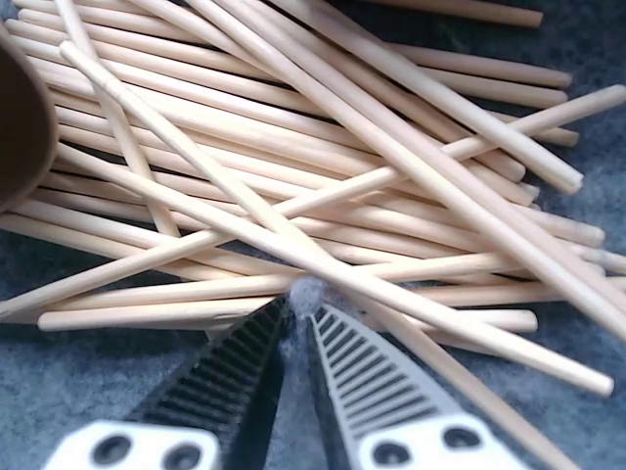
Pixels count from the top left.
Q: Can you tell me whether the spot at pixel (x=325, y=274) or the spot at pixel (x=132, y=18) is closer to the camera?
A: spot at pixel (x=325, y=274)
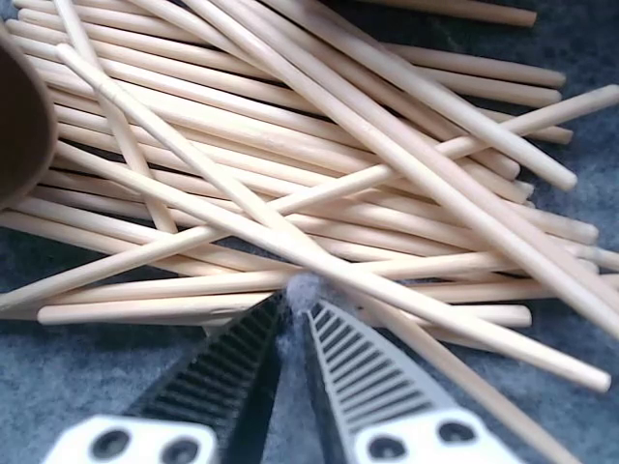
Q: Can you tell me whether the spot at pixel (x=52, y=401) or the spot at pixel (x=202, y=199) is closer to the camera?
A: spot at pixel (x=202, y=199)
